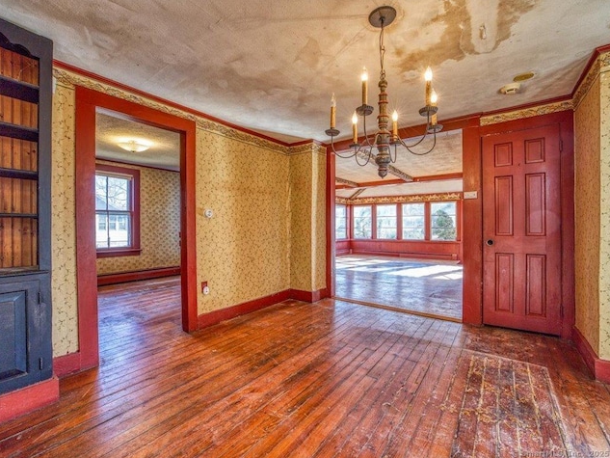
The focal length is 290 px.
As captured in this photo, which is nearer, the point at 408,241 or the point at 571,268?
the point at 571,268

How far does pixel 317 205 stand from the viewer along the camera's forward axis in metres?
4.59

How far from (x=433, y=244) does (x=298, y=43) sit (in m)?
9.83

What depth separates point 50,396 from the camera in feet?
6.46

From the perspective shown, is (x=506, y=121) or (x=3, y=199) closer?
(x=3, y=199)

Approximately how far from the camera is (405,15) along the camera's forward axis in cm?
178

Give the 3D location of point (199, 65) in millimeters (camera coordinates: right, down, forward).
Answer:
(-859, -1339, 2354)

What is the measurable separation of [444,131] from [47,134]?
4.04m

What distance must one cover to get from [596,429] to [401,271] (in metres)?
5.99

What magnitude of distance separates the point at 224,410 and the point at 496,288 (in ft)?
10.5

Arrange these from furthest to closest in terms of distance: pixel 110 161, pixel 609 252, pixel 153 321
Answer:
pixel 110 161, pixel 153 321, pixel 609 252

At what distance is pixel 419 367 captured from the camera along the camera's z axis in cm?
243

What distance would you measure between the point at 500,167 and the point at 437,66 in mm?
1672

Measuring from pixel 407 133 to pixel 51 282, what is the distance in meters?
4.10

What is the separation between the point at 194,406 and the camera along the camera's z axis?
6.34ft

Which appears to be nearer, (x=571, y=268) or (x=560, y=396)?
(x=560, y=396)

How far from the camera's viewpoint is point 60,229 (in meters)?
2.34

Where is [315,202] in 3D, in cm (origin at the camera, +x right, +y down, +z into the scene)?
(17, -41, 455)

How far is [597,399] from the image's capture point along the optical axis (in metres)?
1.97

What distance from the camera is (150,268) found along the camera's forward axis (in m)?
6.63

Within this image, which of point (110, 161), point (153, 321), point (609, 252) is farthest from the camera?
point (110, 161)

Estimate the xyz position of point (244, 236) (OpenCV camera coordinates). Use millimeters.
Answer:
(-842, 107, 3986)

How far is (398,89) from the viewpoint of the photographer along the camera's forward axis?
2.76 meters
